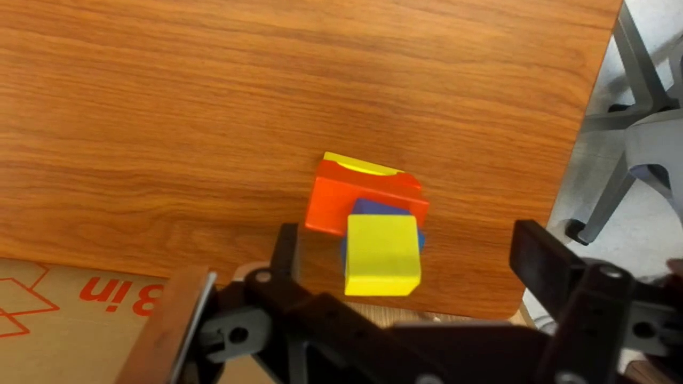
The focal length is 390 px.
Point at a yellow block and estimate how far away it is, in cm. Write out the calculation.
Location: (382, 247)
Endpoints: (382, 295), (383, 215)
Size in the image = √((383 - 382)² + (295 - 215)²) = 80 px
Physical size ≈ 3.9 cm
Depth = focal length × physical size / size in the image = 390 × 3.9 / 80 = 19.0 cm
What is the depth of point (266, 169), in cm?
29.0
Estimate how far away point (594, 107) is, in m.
1.032
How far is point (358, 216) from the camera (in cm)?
19.3
